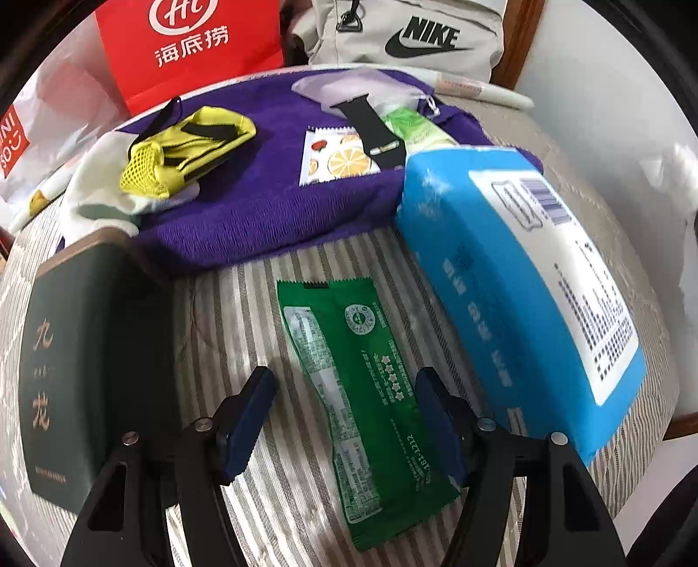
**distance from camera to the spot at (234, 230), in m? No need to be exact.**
Maybe 0.12 metres.

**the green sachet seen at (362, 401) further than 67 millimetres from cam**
yes

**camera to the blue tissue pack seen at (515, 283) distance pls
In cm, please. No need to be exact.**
8 centimetres from the camera.

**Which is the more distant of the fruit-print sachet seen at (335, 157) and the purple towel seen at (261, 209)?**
The fruit-print sachet sits farther back.

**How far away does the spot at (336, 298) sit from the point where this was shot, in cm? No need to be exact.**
Around 14 centimetres.

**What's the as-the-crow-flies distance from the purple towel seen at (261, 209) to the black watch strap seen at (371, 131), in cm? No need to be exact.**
I get 10 centimetres.

